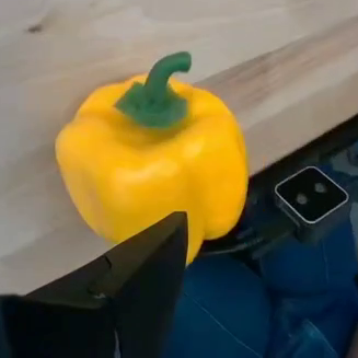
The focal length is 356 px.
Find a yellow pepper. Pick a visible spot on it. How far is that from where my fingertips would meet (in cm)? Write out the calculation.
Where the fingertips would meet: at (263, 227), depth ≈ 11.0 cm
Yellow pepper: at (151, 161), depth ≈ 12.9 cm
Ahead = object depth - fingertip depth = 12.9 - 11.0 = 1.9 cm
Right of the fingertips ≈ -3.9 cm
Down from the fingertips ≈ -2.0 cm
Total distance = sqrt(ahead^2 + right^2 + down^2) = sqrt(1.9^2 + (-3.9)^2 + (-2.0)^2) = 4.8 cm
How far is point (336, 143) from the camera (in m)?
0.31
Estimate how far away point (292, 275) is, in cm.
70.5
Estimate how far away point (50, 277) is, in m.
0.21
